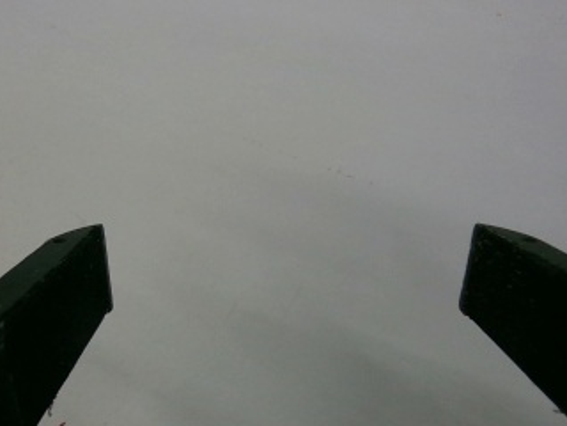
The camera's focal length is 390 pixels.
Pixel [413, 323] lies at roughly 14 centimetres from the camera.
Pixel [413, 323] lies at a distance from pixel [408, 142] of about 10 centimetres.
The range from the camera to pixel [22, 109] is 21 centimetres.
